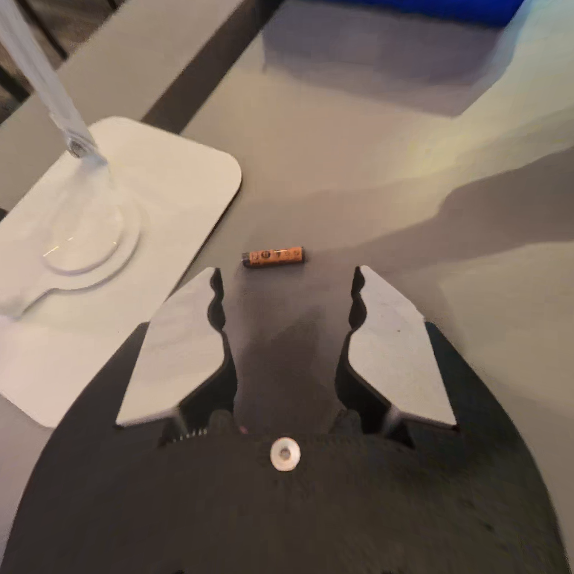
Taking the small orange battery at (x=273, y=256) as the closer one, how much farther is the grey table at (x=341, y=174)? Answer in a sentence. That's about 2.7 centimeters.
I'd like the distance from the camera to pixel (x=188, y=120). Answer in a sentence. Its depth is about 22.4 centimeters.
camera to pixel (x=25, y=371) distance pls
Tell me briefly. Around 15.9 centimeters.
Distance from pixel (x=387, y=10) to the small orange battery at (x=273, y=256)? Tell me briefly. Best guess: 30.0 centimeters.
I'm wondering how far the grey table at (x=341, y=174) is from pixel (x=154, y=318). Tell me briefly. Around 17.2 centimeters, point to point.
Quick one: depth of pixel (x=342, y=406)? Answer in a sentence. It's roughly 14.1 centimeters from the lens.
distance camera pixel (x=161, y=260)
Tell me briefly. Roughly 17.6 centimeters.
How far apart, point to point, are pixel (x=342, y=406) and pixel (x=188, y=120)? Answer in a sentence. It's about 26.9 centimeters.
